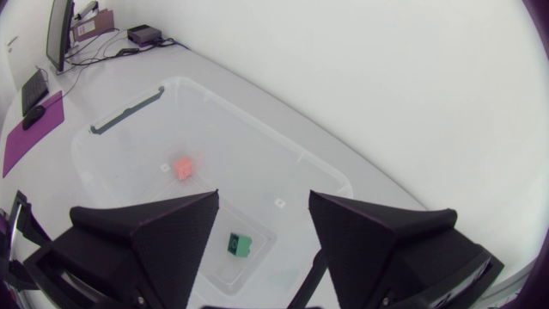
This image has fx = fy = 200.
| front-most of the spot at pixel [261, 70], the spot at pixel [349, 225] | the spot at pixel [349, 225] |
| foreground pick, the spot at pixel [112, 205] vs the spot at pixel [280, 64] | the spot at pixel [112, 205] |
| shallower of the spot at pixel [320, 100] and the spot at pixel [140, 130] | the spot at pixel [140, 130] |
